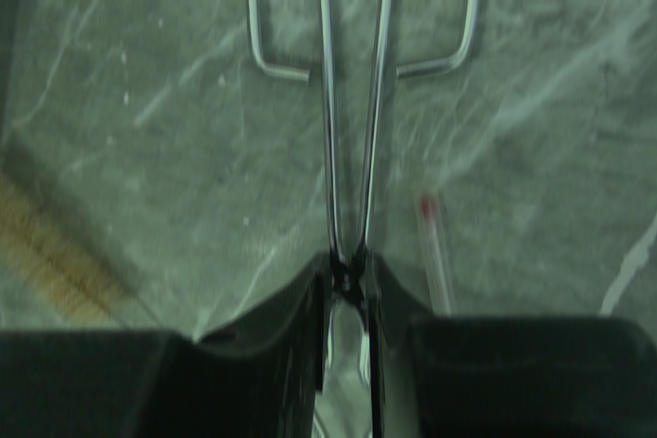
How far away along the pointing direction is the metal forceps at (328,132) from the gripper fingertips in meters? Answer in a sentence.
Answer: The metal forceps at (328,132) lie ahead of the gripper tips, along the gripper axis, by 0.031 m.
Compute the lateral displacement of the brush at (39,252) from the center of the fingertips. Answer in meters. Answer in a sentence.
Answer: The TCP must translate sideways to align with the brush at (39,252), by 0.139 m left.
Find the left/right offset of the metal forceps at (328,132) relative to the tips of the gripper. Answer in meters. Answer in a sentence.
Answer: Measured sideways from the fingers, the position of the metal forceps at (328,132) is 0.007 m left.
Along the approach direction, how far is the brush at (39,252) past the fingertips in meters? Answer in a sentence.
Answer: The forward distance from the fingertips along the approach axis to the brush at (39,252) is 0.018 m.
